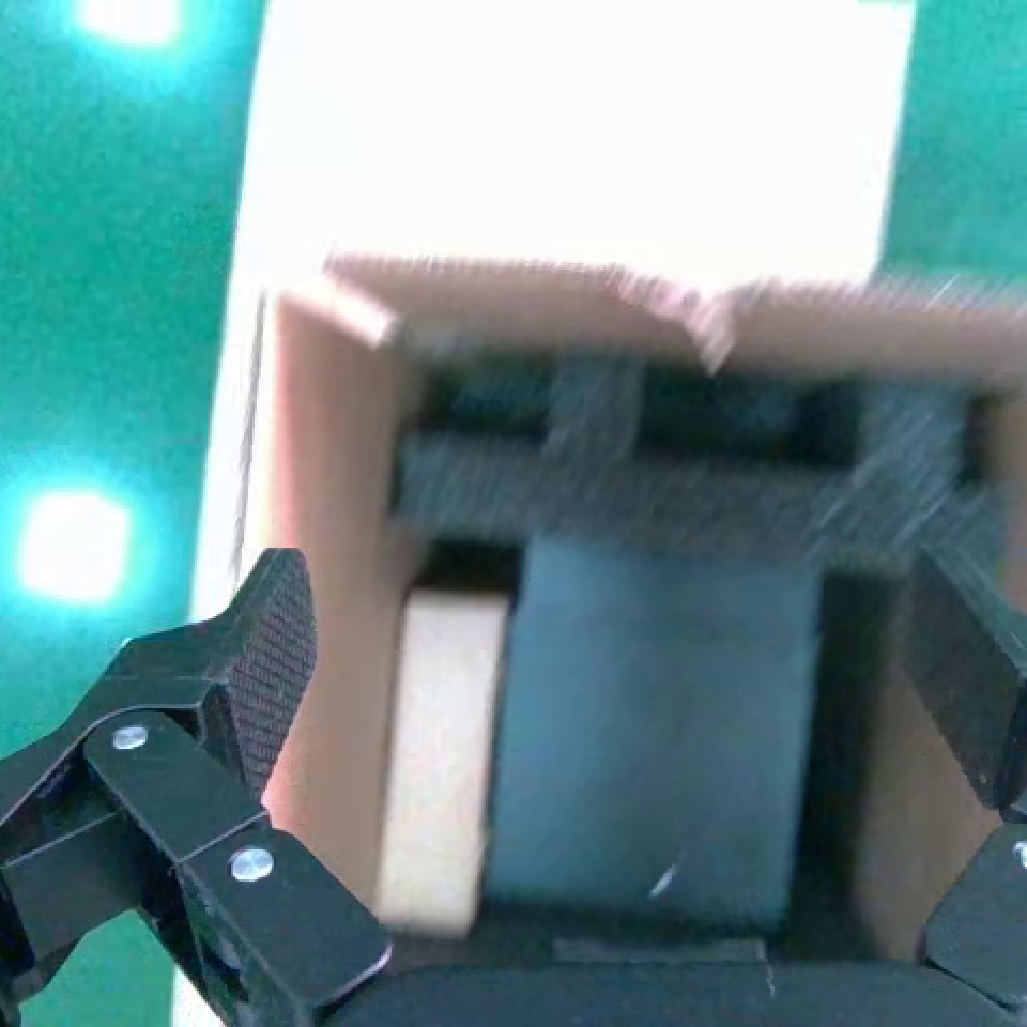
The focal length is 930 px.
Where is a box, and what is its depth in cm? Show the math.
Position in the image: (450, 749)
Endpoints: (422, 932), (459, 592)
Size in pixels = sqrt((459 - 422)^2 + (932 - 592)^2) = 342 px
Real size: about 17.4 cm
Distance = focal length * real size / size in pixels = 930 * 17.4 / 342 = 47.3 cm
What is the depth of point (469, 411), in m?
0.458
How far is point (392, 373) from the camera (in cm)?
41.3
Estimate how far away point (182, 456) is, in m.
0.492
